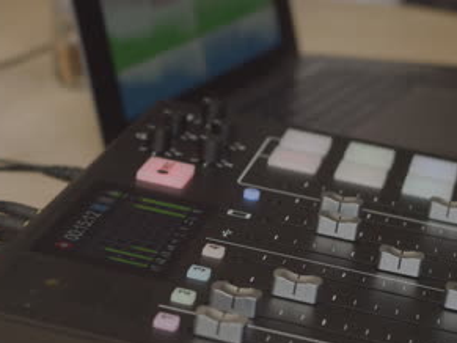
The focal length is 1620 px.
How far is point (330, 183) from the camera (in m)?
0.908
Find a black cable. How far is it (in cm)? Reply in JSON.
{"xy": [5, 62], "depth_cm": 127.2}
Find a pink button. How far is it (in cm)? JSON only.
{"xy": [165, 172], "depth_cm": 88.8}
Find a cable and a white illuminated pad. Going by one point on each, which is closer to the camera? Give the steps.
Cable: at (8, 167), depth ≈ 104.2 cm
White illuminated pad: at (307, 142), depth ≈ 94.7 cm
Compare the depths: 94.7 < 104.2
Answer: white illuminated pad
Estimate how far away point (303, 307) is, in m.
0.792
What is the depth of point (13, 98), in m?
1.194
